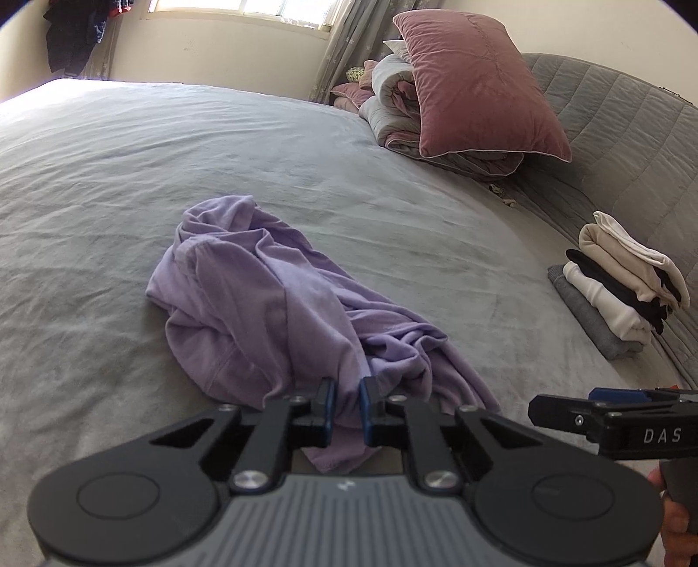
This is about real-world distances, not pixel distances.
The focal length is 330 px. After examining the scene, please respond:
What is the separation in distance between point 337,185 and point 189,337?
37.5 cm

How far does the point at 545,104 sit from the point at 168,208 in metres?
0.887

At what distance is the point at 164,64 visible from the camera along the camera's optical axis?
5.092ft

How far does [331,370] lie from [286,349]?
0.98 inches

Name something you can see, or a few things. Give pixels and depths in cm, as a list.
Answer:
- grey bedspread [393,183]: 56.5 cm
- crumpled lilac knit garment [279,301]: 15.9 cm

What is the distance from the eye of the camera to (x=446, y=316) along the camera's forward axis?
0.302 meters

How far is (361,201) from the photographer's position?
1.484 feet

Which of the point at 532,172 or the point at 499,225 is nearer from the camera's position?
the point at 499,225

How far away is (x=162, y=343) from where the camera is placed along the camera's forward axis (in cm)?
17.8

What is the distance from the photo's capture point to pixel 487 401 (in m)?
0.214

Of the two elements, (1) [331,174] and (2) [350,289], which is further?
(1) [331,174]

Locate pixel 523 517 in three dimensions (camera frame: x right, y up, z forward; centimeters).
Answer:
(3.3, -3.9, 4.4)

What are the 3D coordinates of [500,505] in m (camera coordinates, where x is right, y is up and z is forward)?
(0.029, -0.038, 0.049)

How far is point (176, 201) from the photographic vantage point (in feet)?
0.999

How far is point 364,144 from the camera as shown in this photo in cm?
79.0

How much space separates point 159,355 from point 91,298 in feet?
0.253

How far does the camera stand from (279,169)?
0.458 m
